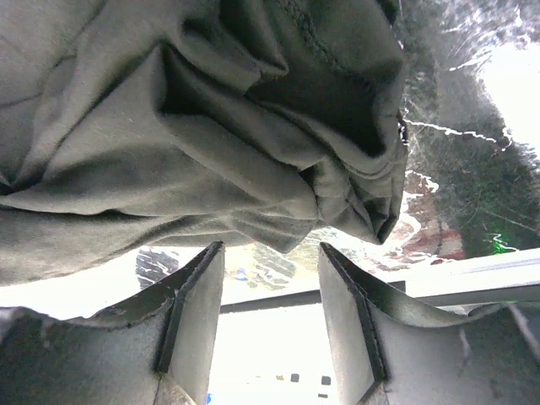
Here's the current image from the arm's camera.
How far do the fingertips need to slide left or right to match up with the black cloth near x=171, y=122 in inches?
0.9 in left, roughly.
